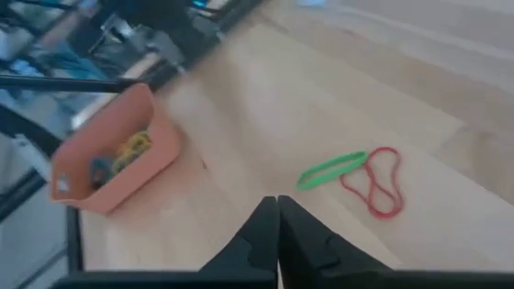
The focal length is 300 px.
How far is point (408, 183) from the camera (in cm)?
28.0
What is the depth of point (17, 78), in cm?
50.9
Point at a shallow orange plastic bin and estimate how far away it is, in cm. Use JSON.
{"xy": [132, 113], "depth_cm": 51.7}
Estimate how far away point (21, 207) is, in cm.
63.7
